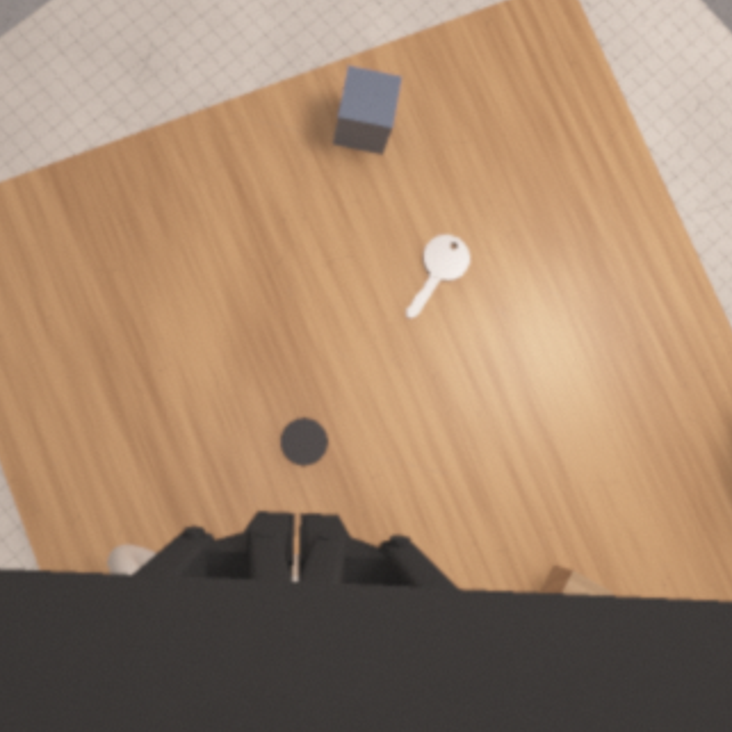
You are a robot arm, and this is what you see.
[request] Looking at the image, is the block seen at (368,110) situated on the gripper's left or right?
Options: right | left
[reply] right
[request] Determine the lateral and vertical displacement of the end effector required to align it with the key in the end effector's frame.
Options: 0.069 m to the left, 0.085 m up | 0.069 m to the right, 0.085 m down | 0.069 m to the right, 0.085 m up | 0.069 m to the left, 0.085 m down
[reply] 0.069 m to the right, 0.085 m up
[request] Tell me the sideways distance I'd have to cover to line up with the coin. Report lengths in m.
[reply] 0.002 m to the right.
